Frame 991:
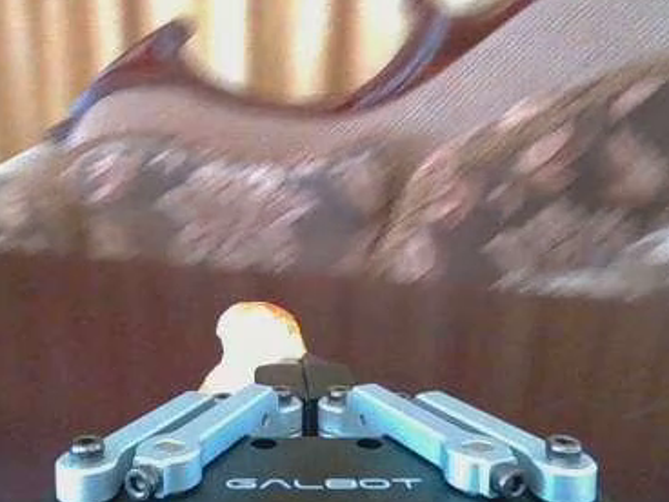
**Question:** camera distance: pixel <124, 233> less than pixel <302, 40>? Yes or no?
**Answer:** Yes

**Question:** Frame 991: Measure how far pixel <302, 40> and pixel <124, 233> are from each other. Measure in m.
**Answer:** 0.98 m

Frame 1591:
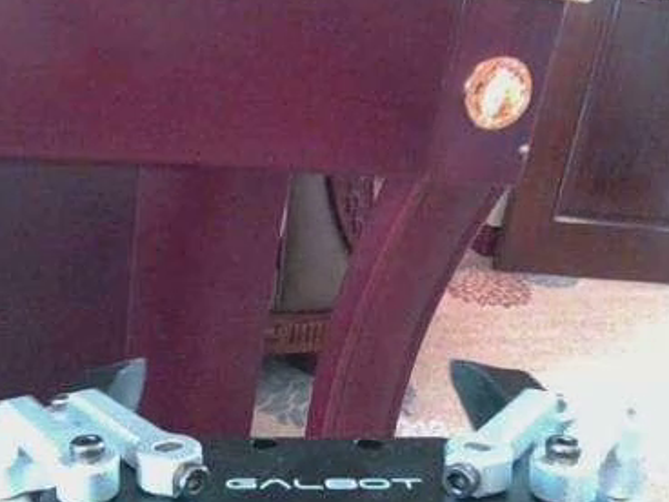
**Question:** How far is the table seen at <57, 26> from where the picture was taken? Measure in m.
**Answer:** 0.32 m

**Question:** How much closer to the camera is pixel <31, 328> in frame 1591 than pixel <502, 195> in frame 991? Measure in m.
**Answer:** 0.71 m

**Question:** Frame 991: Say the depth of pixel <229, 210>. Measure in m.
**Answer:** 1.47 m

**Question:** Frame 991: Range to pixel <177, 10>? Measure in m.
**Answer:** 2.14 m

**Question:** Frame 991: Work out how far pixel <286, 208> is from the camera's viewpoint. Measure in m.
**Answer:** 1.48 m

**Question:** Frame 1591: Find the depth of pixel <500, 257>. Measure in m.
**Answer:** 2.14 m

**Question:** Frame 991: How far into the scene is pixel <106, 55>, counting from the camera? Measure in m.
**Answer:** 2.21 m

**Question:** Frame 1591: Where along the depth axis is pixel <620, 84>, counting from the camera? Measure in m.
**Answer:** 1.98 m

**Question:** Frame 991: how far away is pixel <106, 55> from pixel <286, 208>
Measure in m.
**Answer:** 1.11 m

